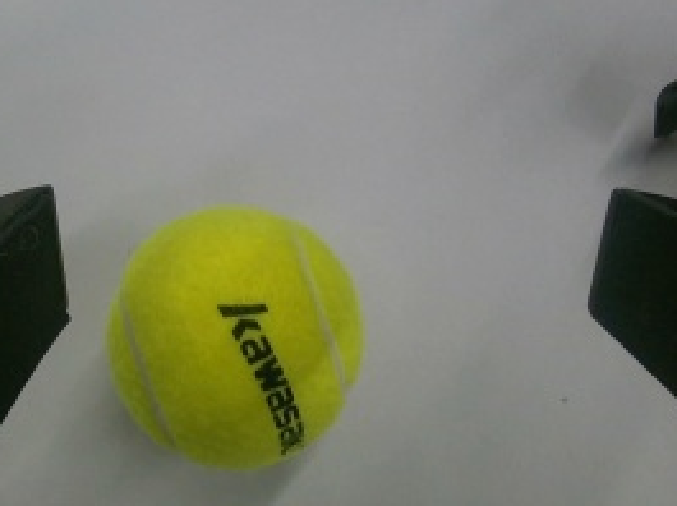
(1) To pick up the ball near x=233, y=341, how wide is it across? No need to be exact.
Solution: 59 millimetres
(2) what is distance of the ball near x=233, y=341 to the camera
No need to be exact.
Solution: 116 millimetres
